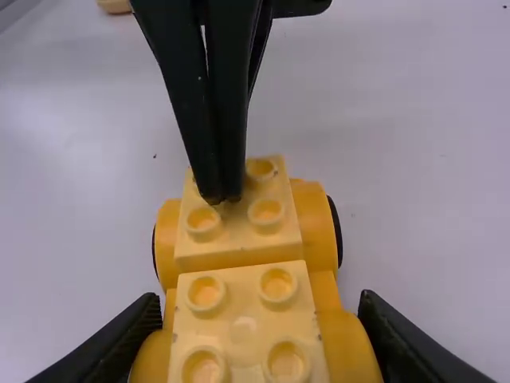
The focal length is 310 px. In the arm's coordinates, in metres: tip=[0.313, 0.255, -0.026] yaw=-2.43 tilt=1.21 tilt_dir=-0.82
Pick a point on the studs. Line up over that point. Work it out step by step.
Studs: at (267, 212)
Spot straight below the gripper: (258, 309)
Offset right in the picture ≈ 0.006 m
Offset up in the picture ≈ 0.016 m
Picture right, in the arm's axes = (cos(yaw), sin(yaw)) = (cos(-2.43), sin(-2.43)) = (-0.757, -0.653)
Picture up, in the arm's axes = (-sin(yaw), cos(yaw)) = (0.653, -0.757)
Move = offset right × picture right + offset up × picture up = 0.006 × (-0.757, -0.653) + 0.016 × (0.653, -0.757) = (0.006, -0.016) m
Goal = tip + move = (0.313, 0.255) + (0.006, -0.016) = (0.319, 0.239) m
Distance to move = √(0.006² + (-0.016)²) = 0.017 m
Lined up before the move (within 0.02 m)? 0.017 < 0.02, so yes
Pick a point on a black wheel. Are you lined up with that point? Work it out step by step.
Black wheel: at (336, 231)
Spot straight below the gripper: (258, 309)
Offset right in the picture ≈ 0.028 m
Offset up in the picture ≈ 0.023 m
Picture right, in the arm's axes = (cos(yaw), sin(yaw)) = (cos(-2.43), sin(-2.43)) = (-0.757, -0.653)
Picture up, in the arm's axes = (-sin(yaw), cos(yaw)) = (0.653, -0.757)
Move = offset right × picture right + offset up × picture up = 0.028 × (-0.757, -0.653) + 0.023 × (0.653, -0.757) = (-0.006, -0.036) m
Goal = tip + move = (0.313, 0.255) + (-0.006, -0.036) = (0.307, 0.219) m
Distance to move = √((-0.006)² + (-0.036)²) = 0.036 m
Lined up (within 0.02 m)? 0.036 ≥ 0.02, so no
